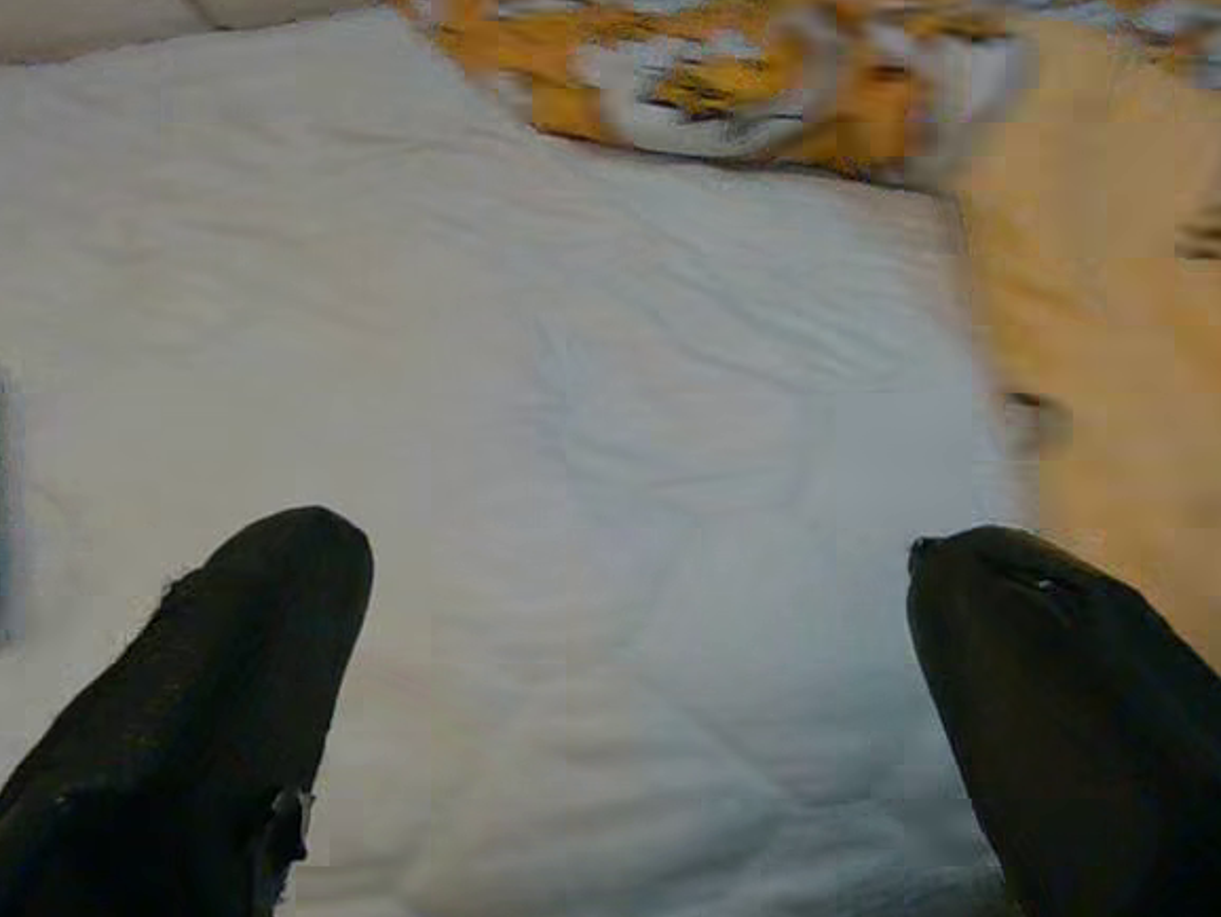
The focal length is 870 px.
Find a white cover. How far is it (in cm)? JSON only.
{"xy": [630, 410], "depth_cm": 43.4}
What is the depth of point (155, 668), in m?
0.066
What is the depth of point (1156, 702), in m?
0.065
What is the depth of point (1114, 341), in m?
0.417
